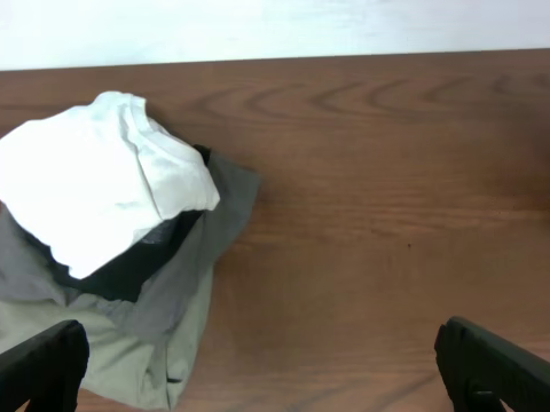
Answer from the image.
To retreat from the T-shirt seen at x=89, y=189, should a gripper at the image's centre head right or left in the picture?
A: left
B: right
B
For a grab at the centre of this view, which way would the grab be too far relative to the black garment seen at x=124, y=272, right or left?
A: right
B: left
A
